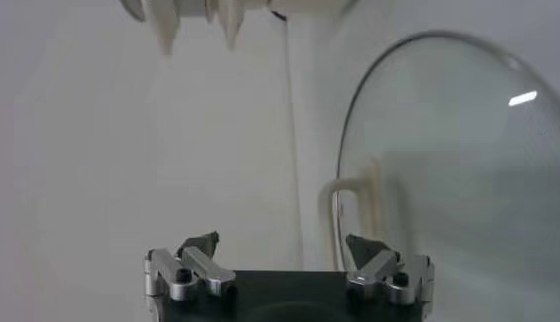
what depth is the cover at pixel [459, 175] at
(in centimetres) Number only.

21.7

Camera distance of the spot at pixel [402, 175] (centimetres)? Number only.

28.1

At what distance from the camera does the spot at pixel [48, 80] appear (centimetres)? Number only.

56.2

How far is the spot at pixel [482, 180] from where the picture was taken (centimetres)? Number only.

20.0

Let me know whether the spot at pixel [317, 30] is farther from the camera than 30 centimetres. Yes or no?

yes

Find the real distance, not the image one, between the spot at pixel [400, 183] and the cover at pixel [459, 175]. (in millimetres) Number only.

70

